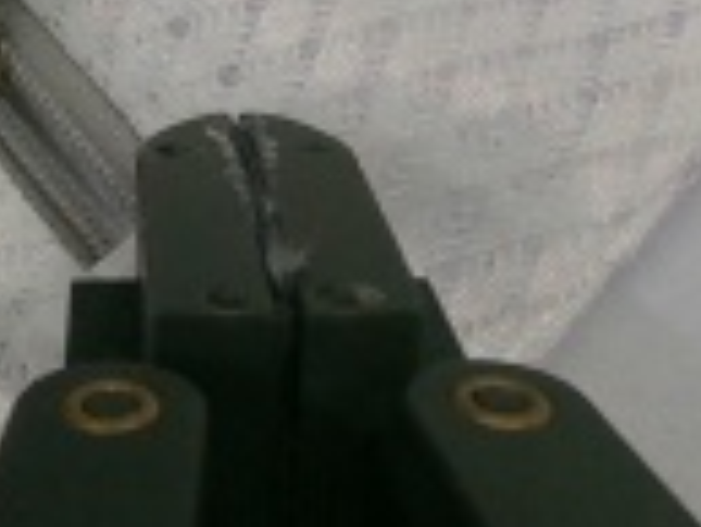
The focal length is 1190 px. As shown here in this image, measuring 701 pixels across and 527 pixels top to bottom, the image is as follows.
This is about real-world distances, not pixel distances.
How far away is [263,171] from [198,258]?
1.3 cm

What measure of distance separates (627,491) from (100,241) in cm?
5.1

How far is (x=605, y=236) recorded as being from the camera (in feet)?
0.379

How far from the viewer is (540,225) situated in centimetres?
11.5

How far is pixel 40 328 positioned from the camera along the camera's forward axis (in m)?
0.096

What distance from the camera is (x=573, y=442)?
0.223 ft

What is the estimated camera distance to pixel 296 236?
81mm

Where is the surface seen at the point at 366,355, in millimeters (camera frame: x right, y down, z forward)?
(1, 6, 74)

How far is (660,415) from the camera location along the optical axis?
0.112 metres

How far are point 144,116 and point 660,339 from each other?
53 mm

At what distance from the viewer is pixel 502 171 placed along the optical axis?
116 mm

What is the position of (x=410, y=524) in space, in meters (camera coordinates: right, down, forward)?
(0.003, 0.015, 0.069)

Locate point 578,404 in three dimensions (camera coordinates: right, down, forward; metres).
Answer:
(0.013, 0.008, 0.072)

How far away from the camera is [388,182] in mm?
116

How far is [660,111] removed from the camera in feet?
0.393

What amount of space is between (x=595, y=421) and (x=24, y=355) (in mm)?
48
